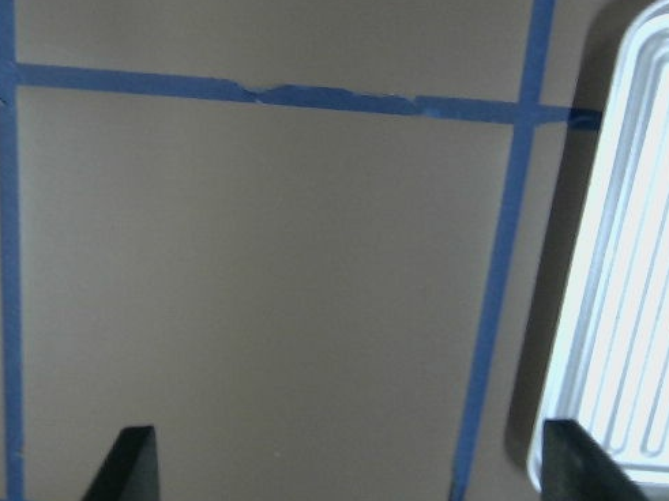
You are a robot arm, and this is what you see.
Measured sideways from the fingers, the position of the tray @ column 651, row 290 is 6.3 in to the right.
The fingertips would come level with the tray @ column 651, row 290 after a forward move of 6.0 in.
